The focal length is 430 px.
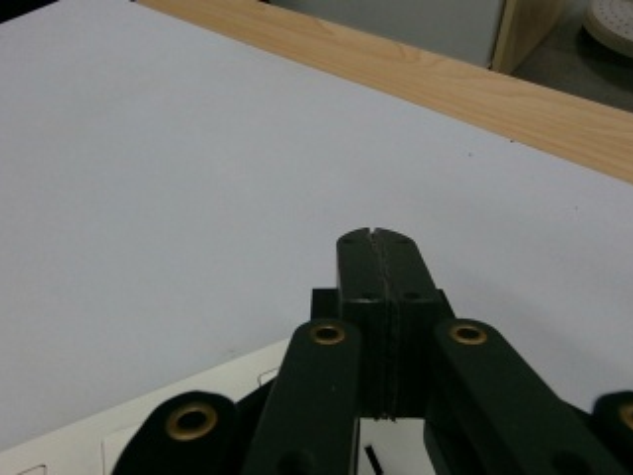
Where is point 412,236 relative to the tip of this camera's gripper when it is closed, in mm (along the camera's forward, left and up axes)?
(74, -28, 9)

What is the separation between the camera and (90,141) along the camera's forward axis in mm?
248

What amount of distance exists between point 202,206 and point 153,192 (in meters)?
0.029

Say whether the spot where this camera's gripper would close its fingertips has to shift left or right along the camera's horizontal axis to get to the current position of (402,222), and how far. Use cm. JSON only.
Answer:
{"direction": "right", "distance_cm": 2.5}

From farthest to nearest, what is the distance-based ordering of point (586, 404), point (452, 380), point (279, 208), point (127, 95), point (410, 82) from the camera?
point (410, 82) > point (127, 95) > point (279, 208) > point (586, 404) > point (452, 380)

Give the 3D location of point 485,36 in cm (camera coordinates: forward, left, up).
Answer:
(121.8, -49.0, 58.2)

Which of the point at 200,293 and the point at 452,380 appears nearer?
the point at 452,380

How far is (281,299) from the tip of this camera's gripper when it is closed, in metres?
0.066

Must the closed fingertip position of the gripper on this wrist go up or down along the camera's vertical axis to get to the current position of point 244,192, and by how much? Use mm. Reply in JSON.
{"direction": "up", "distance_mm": 30}

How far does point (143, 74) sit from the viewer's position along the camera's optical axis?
0.294 metres

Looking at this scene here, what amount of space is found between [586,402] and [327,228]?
11.6 cm

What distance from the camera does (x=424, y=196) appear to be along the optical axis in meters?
0.200

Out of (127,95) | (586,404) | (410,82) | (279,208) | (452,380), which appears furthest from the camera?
(410,82)

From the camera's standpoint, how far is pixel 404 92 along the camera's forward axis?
0.962 ft

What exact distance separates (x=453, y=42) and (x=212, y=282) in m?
1.344

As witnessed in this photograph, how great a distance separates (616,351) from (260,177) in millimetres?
167

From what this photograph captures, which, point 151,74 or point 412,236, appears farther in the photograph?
point 151,74

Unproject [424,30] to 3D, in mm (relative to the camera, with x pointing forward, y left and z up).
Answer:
(1313, -335, 641)

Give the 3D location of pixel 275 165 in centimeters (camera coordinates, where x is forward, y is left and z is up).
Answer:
(22.3, 2.1, 3.7)

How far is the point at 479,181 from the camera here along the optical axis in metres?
0.205

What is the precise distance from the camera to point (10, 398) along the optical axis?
15.2cm

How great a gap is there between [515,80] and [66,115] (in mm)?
296

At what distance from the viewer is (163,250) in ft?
0.628

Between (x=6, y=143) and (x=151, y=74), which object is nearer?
(x=6, y=143)

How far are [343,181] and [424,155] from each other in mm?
46

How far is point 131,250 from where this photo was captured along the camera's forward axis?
19.3 centimetres

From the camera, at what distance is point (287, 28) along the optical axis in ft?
1.207
